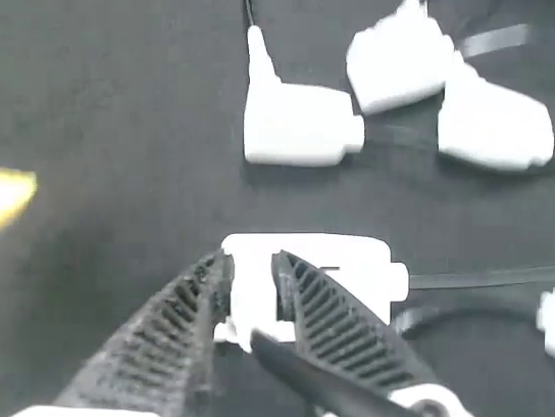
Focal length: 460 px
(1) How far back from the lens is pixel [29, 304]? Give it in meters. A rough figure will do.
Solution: 0.19m
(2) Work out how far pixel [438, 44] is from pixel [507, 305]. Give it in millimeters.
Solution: 140mm
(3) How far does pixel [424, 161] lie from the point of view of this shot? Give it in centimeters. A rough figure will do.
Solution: 24cm
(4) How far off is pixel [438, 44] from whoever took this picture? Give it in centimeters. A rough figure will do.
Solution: 25cm
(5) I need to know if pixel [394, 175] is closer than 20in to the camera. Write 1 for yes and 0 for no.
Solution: 1
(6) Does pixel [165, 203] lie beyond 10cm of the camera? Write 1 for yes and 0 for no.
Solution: 1
